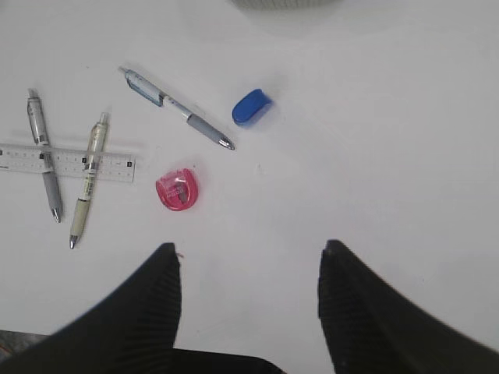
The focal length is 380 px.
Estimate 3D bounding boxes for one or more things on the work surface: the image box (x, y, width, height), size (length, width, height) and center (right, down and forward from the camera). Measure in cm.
- blue eraser: [232, 89, 40, 36], [3.7, 2.1, 3.5], [0.3, -7.4, 36.5] cm
- red pencil sharpener: [156, 168, 42, 43], [3.9, 3.9, 1.7], [-7.1, 0.3, 39.0] cm

